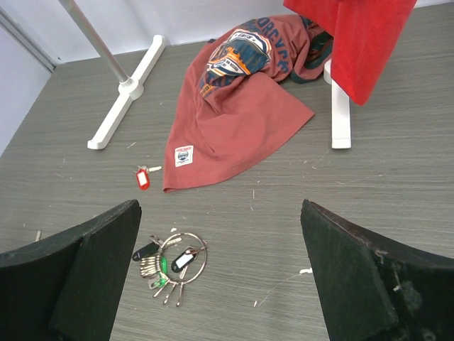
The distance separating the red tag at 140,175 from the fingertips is 44.5 centimetres.
